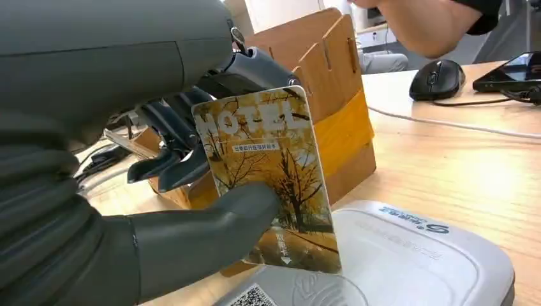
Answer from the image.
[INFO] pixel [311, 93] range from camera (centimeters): 18.7
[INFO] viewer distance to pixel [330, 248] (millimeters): 126
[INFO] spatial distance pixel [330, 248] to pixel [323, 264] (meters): 0.010
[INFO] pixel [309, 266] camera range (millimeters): 133
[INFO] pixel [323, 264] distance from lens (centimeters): 12.9
